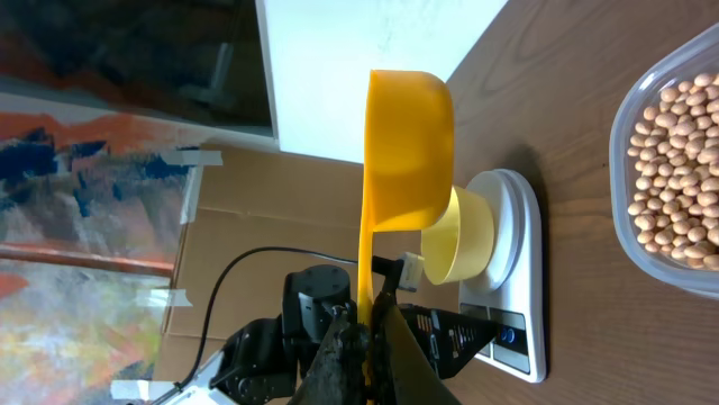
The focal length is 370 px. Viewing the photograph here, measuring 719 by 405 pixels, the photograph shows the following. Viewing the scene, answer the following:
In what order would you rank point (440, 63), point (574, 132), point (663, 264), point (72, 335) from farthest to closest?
point (72, 335) → point (440, 63) → point (574, 132) → point (663, 264)

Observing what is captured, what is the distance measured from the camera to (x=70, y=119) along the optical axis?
1.14 m

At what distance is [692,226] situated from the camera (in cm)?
16.8

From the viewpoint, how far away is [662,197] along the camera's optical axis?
0.18m

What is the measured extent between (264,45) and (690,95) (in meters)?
0.67

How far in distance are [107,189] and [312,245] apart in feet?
2.17

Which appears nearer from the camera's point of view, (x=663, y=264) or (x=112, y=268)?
(x=663, y=264)

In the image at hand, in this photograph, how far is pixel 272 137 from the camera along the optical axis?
4.009 ft

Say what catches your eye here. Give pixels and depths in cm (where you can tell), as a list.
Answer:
- bowl (463, 235): 36.8 cm
- clear tub (674, 169)
- scoop (410, 146)

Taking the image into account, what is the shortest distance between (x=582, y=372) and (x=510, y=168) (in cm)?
23.6

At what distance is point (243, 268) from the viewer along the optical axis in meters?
1.13

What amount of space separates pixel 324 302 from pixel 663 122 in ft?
0.92

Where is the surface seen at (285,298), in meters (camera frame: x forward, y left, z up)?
(0.363, 0.070, -0.098)

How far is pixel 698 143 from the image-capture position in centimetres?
17.4

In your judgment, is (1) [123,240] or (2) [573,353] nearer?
(2) [573,353]

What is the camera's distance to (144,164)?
1.15 m

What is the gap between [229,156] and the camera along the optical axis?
119.2cm

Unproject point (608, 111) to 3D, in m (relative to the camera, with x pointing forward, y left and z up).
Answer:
(0.305, -0.213, 0.075)
